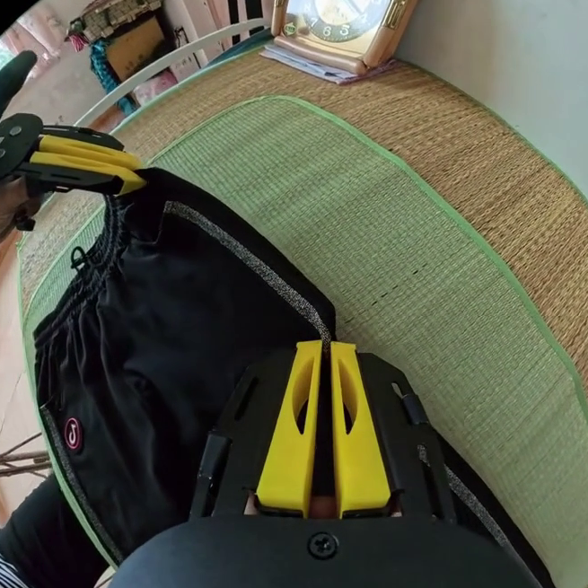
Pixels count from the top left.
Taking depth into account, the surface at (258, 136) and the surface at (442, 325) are 34.7 cm apart.
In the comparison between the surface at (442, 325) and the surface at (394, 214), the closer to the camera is the surface at (442, 325).
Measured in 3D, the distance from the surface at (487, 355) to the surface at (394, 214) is 17.7 cm.
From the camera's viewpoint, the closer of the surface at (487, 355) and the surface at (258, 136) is the surface at (487, 355).
